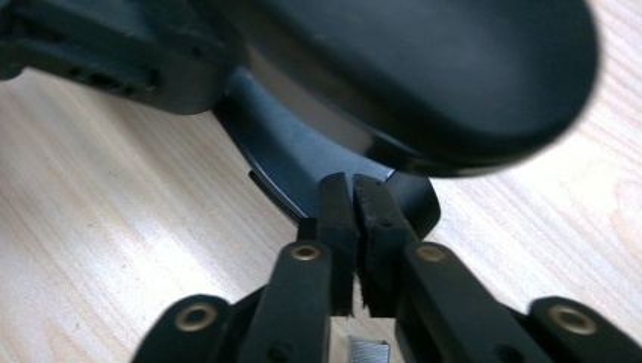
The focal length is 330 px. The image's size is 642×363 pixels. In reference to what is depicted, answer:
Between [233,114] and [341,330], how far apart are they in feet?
0.290

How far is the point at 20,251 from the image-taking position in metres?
0.123

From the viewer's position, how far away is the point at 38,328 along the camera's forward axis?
0.382 feet

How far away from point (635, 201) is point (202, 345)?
169 mm

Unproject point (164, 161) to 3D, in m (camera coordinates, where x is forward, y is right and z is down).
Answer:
(0.133, -0.063, -0.009)

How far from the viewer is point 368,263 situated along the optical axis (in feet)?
0.243

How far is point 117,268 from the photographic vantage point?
122 millimetres

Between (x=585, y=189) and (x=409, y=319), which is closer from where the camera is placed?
(x=409, y=319)

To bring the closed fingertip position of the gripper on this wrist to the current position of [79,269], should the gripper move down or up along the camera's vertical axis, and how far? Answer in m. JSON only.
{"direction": "down", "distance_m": 0.025}

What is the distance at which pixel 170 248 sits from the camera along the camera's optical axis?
124 mm

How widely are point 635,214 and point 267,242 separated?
0.147 meters

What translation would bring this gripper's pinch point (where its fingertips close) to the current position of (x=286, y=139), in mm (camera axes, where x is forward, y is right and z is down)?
(9, -21, -24)

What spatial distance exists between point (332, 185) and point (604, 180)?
0.120 metres

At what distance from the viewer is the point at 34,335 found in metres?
0.116

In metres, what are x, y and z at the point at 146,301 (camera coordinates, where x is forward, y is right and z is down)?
(0.119, -0.063, 0.044)

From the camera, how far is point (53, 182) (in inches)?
5.13

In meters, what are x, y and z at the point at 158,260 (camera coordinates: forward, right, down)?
(0.123, -0.061, 0.030)

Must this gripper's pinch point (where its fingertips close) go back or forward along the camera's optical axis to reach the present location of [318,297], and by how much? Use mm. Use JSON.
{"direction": "back", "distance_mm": 61}

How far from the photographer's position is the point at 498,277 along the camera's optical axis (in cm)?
12.3

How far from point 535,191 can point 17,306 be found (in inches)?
7.94

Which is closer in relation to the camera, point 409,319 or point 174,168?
point 409,319

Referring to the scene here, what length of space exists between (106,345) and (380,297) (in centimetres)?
10.2

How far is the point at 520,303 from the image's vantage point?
0.398 feet

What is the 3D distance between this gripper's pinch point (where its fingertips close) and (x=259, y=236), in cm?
3.7
